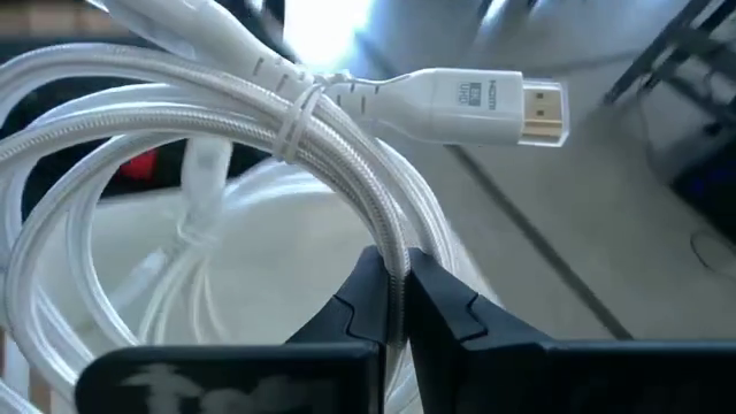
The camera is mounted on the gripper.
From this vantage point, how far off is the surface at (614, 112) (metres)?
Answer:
2.384 m.
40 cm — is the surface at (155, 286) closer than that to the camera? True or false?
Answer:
True.
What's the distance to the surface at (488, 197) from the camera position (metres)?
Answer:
1.618 m.
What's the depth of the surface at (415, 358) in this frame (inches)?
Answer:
3.5 in.
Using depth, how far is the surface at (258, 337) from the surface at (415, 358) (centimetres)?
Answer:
16.1 cm.
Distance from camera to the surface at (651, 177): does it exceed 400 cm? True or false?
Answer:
False.
